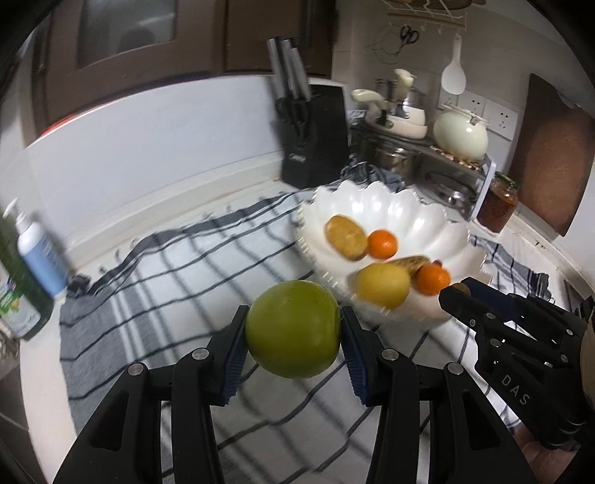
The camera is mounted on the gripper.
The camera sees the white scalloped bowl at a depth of 36.2 centimeters.
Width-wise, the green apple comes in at 4.1 centimeters.
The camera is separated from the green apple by 8.7 centimeters.
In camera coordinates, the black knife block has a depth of 44.4 centimeters.
